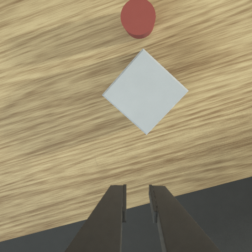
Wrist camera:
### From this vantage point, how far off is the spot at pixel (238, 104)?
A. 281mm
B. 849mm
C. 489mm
A

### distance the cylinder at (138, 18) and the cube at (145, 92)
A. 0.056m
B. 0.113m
A

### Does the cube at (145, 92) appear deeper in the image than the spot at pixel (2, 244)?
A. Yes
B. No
B

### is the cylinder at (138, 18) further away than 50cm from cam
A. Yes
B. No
B

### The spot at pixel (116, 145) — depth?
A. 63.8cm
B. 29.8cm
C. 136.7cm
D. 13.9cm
B

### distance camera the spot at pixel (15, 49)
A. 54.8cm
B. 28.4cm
B

